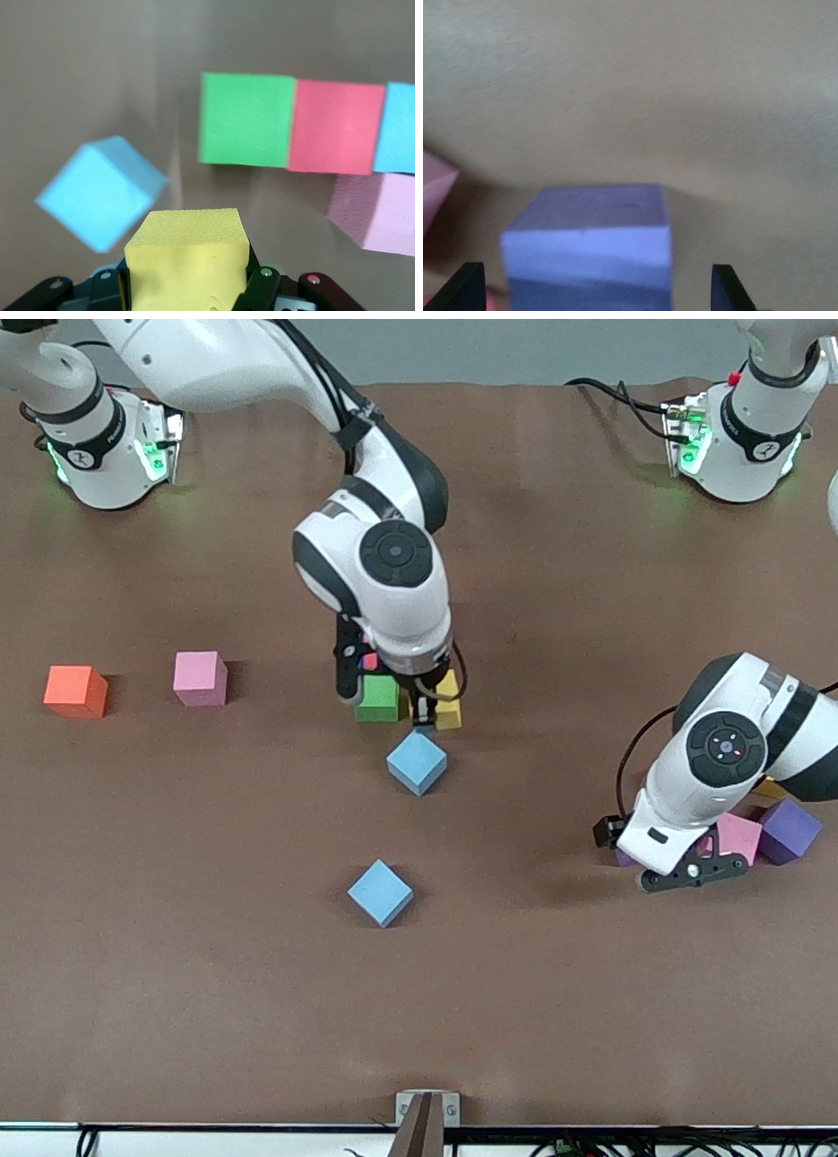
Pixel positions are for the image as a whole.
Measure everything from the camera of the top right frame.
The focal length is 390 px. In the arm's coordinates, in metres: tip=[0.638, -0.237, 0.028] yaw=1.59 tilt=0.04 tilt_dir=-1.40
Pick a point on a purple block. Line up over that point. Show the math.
Purple block: pixel (590, 286)
Spot straight below the gripper: (597, 285)
Gap right in the image ~ 0.000 m
Gap up in the image ~ 0.012 m
Image right, in the arm's axes = (cos(yaw), sin(yaw)) = (cos(1.59), sin(1.59)) = (-0.019, 1.000)
Image up, in the arm's axes = (-sin(yaw), cos(yaw)) = (-1.000, -0.019)
Move = gap right * image right + gap up * image up = 0.000 * (-0.019, 1.000) + 0.012 * (-1.000, -0.019) = (-0.012, 0.000) m
New position = tip + move = (0.638, -0.237) + (-0.012, 0.000) = (0.626, -0.237) m
Distance to move = sqrt((-0.012)**2 + 0.000**2) = 0.012 m
Lined up before moving (within 0.02 m)? 0.012 < 0.02, so yes
